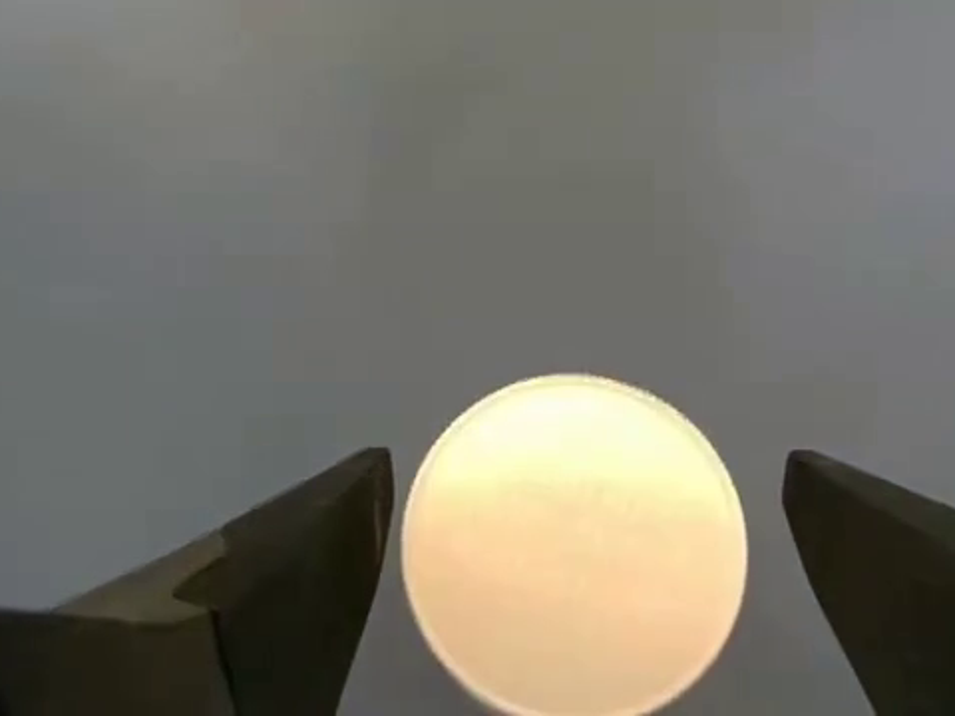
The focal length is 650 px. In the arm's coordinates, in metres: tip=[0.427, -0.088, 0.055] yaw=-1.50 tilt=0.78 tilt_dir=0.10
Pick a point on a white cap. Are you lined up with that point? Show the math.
White cap: pixel (573, 541)
Where the gripper would land if it went straight down: (592, 476)
Offset right in the picture: about -0.004 m
Offset up in the picture: about -0.015 m
Picture right, in the arm's axes = (cos(yaw), sin(yaw)) = (cos(-1.50), sin(-1.50)) = (0.071, -0.997)
Picture up, in the arm's axes = (-sin(yaw), cos(yaw)) = (0.997, 0.071)
Move = offset right * picture right + offset up * picture up = -0.004 * (0.071, -0.997) + (-0.015) * (0.997, 0.071) = (-0.015, 0.003) m
Target = tip + move = (0.427, -0.088) + (-0.015, 0.003) = (0.412, -0.085) m
Length of the move = sqrt((-0.015)^2 + 0.003^2) = 0.015 m
Lined up (within 0.02 m)? 0.015 < 0.02, so yes
